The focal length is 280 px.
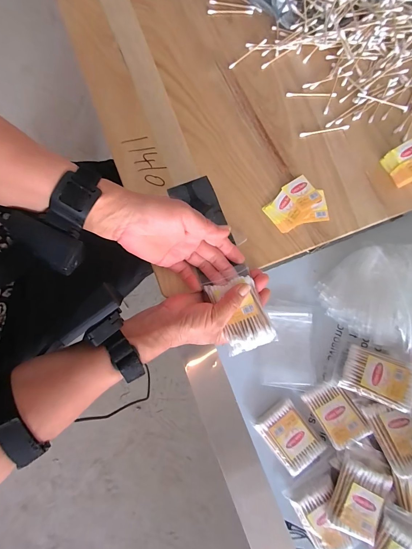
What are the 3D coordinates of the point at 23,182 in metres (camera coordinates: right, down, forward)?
(-0.162, -0.082, 0.234)

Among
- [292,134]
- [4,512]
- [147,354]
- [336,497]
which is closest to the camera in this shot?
[147,354]

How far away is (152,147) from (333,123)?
0.26 metres

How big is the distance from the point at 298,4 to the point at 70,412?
628mm

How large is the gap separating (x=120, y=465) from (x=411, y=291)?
0.84m

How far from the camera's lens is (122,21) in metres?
0.42

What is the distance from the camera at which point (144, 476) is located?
78.5cm

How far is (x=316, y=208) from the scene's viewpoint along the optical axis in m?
0.38

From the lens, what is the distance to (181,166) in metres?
0.38

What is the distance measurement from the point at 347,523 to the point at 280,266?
0.31 meters

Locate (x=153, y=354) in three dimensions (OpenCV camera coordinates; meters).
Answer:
(-0.059, 0.086, 0.301)

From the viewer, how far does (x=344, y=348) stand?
0.40 meters

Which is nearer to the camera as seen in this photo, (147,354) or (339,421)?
(147,354)

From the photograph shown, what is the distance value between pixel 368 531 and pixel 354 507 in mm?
28

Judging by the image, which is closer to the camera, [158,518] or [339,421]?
[339,421]

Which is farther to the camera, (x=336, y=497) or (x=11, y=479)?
(x=11, y=479)

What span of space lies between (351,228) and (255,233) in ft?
0.41

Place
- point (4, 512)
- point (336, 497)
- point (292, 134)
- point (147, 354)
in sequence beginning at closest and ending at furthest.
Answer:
1. point (147, 354)
2. point (336, 497)
3. point (292, 134)
4. point (4, 512)

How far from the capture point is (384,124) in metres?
0.40

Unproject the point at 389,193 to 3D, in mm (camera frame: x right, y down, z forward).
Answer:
(245, -111, 392)

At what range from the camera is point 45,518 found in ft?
2.45

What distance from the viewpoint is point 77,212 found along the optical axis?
250 mm

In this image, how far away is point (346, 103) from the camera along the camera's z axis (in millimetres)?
409
